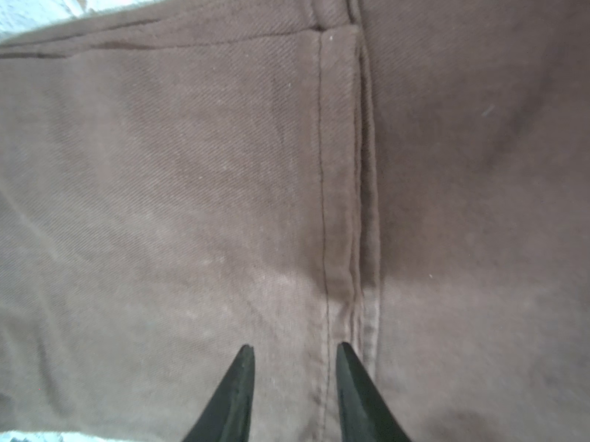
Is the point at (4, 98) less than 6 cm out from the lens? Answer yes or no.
No
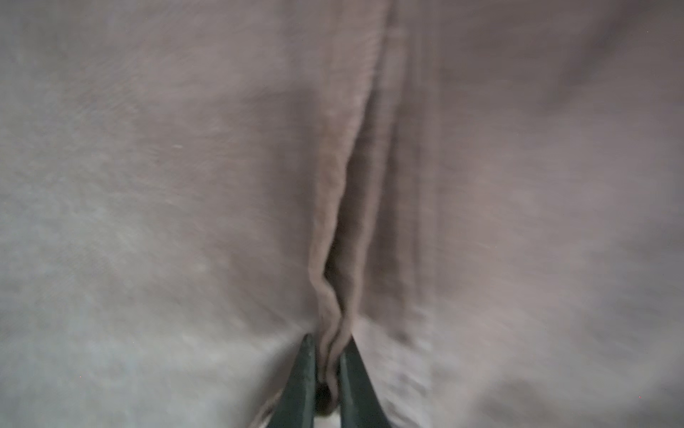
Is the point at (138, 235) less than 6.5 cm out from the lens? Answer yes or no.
No
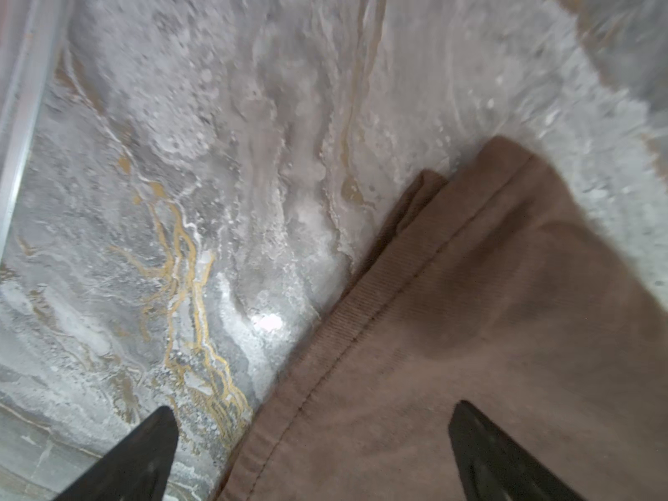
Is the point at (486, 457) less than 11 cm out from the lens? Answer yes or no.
Yes
